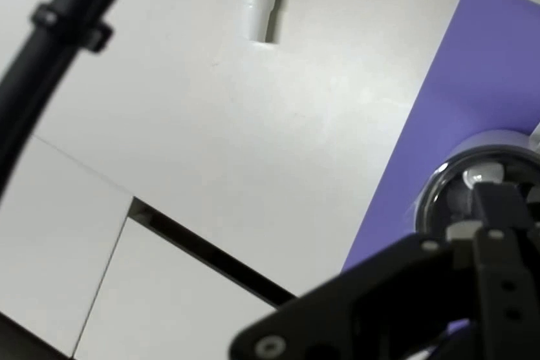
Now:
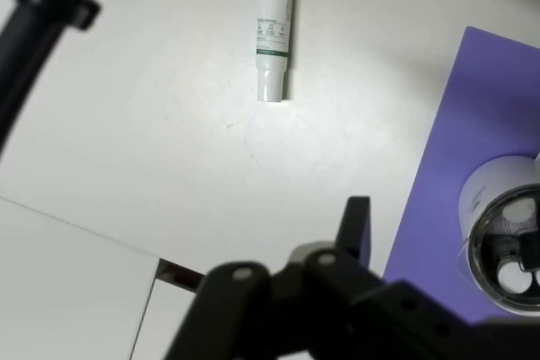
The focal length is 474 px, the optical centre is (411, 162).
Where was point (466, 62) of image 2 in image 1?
[466, 17]
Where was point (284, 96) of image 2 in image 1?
[269, 38]
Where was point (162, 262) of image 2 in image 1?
[136, 201]
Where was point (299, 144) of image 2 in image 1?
[280, 91]
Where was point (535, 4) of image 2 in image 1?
out of view
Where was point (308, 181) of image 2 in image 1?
[285, 133]
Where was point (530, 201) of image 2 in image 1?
[498, 166]
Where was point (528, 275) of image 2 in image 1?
hidden
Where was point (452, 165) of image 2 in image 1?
[438, 133]
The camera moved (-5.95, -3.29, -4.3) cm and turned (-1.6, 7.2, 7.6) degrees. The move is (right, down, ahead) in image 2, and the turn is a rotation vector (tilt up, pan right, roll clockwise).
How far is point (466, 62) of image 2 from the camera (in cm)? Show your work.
Same point in image 1: (466, 17)
Lens distortion: small
Without the rotation = (466, 17) rotated by (1.6, -7.2, -7.6) degrees = (386, 1)
Disparity in x = 386 - 466 = -80 px
Pixels from centre = 386 - 411 = -25 px
Depth = (focal length * move right - pixels from centre * move ahead) / disparity = (474 * (-5.95) - (-25) * (-4.3)) / (-80) = (-2820.3 - 107.5) / (-80) = -2927.8 / (-80) = 36.6 cm
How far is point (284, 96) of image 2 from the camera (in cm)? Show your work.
Same point in image 1: (269, 38)
Lens distortion: small
Without the rotation = (269, 38) rotated by (1.6, -7.2, -7.6) degrees = (183, 42)
Disparity in x = 183 - 284 = -101 px
Pixels from centre = 183 - 411 = -228 px
Depth = (focal length * move right - pixels from centre * move ahead) / disparity = (474 * (-5.95) - (-228) * (-4.3)) / (-101) = (-2820.3 - 980.4) / (-101) = -3800.7 / (-101) = 37.6 cm
